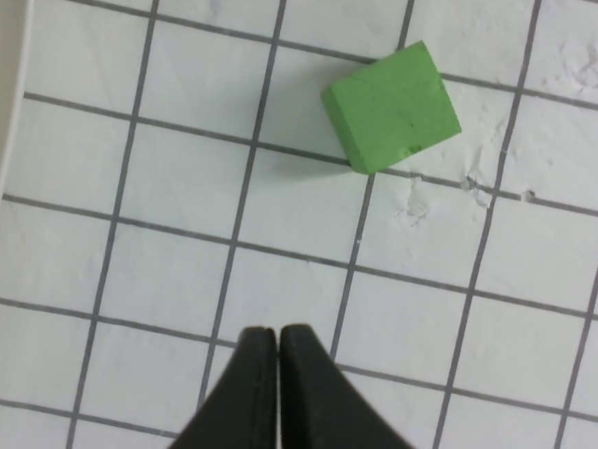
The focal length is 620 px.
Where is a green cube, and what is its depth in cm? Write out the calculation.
Location: (388, 103)
Endpoints: (369, 65), (411, 154)
Apparent size = √((411 - 369)² + (154 - 65)²) = 98 px
True size ≈ 3.3 cm
Depth = focal length × true size / apparent size = 620 × 3.3 / 98 = 20.9 cm
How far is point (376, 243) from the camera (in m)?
0.248
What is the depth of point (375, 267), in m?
0.248
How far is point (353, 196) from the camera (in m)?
0.247
